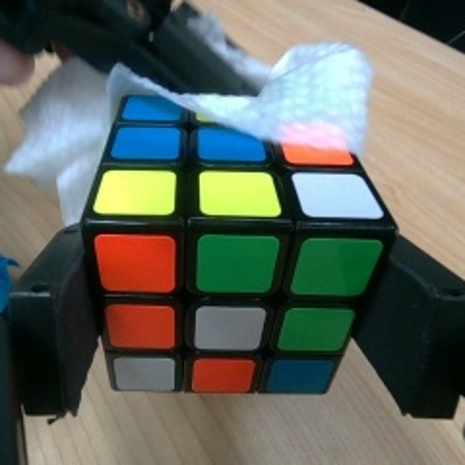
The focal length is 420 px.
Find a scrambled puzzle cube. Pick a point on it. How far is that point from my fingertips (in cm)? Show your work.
Where the fingertips would meet: at (214, 264), depth ≈ 11.2 cm
Scrambled puzzle cube: at (237, 254), depth ≈ 7.7 cm
Forward = object depth - fingertip depth = 7.7 - 11.2 = -3.5 cm
Right of the fingertips ≈ 0.1 cm
Down from the fingertips ≈ -0.4 cm
Distance = √(forward² + right² + down²) = √((-3.5)² + 0.1² + (-0.4)²) = 3.5 cm
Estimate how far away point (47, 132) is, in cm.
14.2
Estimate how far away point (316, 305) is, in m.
0.085
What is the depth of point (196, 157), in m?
0.087
